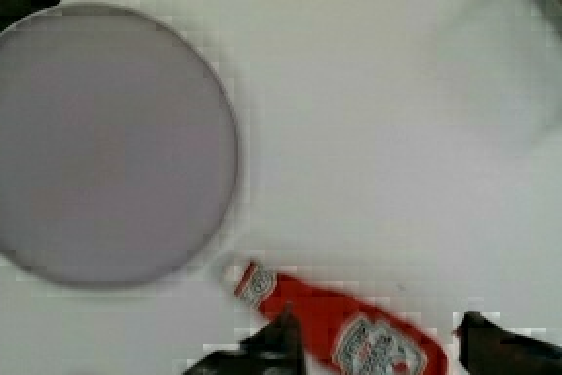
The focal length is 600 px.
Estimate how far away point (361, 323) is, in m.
0.499
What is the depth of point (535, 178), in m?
0.519
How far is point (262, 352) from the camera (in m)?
0.132
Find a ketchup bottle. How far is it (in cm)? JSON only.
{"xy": [385, 356], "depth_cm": 49.4}
